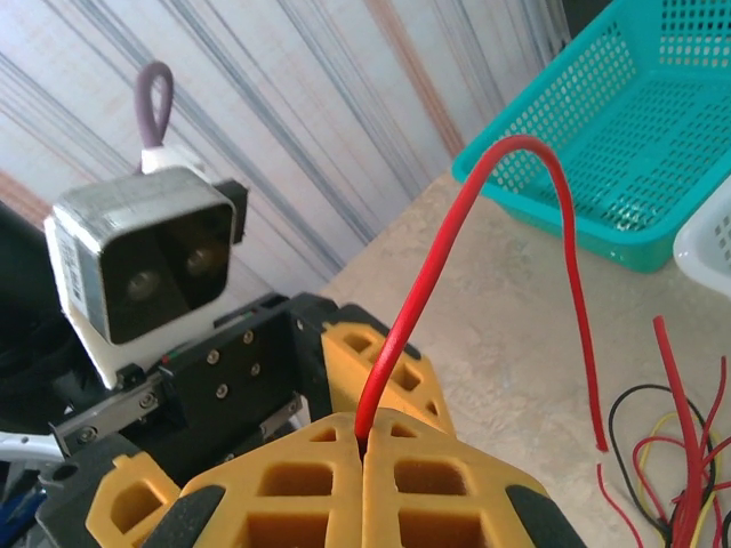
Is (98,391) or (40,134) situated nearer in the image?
(98,391)

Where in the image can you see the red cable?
(520,143)

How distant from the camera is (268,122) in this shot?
2.083 ft

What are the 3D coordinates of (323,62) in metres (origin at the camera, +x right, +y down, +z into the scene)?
(-0.055, -0.296, 0.633)

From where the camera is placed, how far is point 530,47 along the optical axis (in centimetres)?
78.1

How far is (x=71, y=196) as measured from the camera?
0.114 metres

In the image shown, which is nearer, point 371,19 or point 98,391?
point 98,391

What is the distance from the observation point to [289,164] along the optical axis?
675 mm

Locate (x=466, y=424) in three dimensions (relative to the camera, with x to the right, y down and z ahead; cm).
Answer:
(10.6, 15.6, 45.7)

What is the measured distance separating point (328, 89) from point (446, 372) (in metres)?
0.431

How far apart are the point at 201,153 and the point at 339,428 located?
23.62 inches

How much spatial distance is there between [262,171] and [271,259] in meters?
0.145

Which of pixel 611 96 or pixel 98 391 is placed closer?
pixel 98 391

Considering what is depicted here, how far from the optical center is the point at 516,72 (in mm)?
790

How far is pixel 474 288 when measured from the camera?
0.554 m

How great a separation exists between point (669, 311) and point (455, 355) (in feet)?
0.700

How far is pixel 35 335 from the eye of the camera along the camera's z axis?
0.177 metres

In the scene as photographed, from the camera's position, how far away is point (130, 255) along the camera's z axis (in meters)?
0.116
